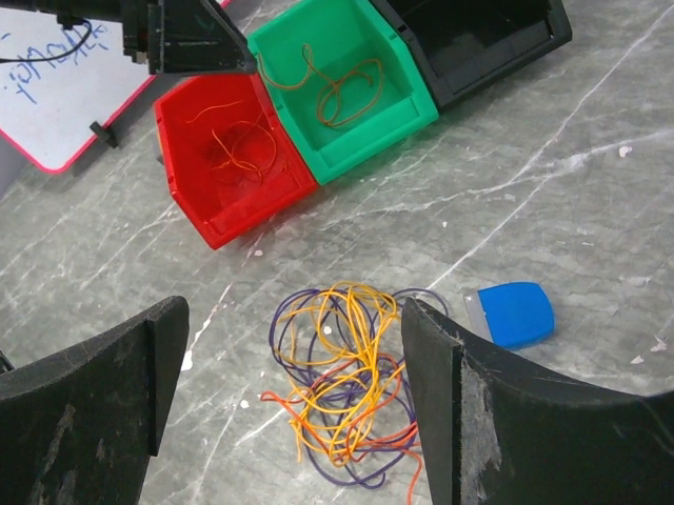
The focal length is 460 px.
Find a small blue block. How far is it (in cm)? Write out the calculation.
Pixel: (515, 302)
Endpoints: (509, 283), (528, 345)
Apparent size = sqrt((528 - 509)**2 + (345 - 283)**2) = 65 px
Physical size ~ 4.3 cm
Distance from the camera = focal length * physical size / apparent size = 460 * 4.3 / 65 = 30.4 cm
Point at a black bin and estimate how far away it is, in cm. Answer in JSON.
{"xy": [475, 39], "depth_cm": 44.3}
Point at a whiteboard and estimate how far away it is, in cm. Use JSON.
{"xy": [41, 100], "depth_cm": 59.9}
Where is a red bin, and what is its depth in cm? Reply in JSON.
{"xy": [239, 176], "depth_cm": 50.2}
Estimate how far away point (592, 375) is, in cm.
29.1
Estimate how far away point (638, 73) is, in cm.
36.2
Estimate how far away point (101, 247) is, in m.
0.557
